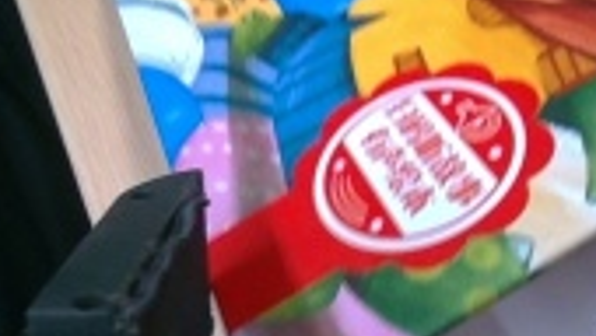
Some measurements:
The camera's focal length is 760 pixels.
Prompt: depth of the point at (30, 239)
No need to be exact.
Response: 11 inches

Prompt: Work out how far the point at (531, 327) is from the point at (30, 239). No need to be exact.
Response: 8 inches

Prompt: Is the point at (5, 1) nearer to the camera than the point at (121, 96), or the other way round?
Response: the point at (121, 96)

Prompt: For this image, determine the depth of the point at (1, 114). No need to be exact.
Response: 13 inches

